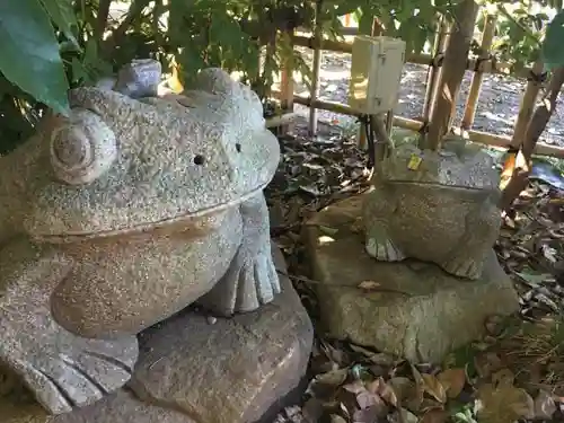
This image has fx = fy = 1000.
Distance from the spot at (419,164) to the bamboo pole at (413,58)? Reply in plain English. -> Looks like 1.12 m.
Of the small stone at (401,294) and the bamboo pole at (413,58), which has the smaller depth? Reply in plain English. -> The small stone is closer.
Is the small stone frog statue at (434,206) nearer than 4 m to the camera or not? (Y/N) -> Y
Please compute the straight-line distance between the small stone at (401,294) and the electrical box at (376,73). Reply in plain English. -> Somewhere around 0.83 m.
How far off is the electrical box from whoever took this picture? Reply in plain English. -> 3.28 m or so.
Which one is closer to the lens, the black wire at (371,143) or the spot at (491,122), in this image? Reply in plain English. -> The black wire at (371,143), I think.
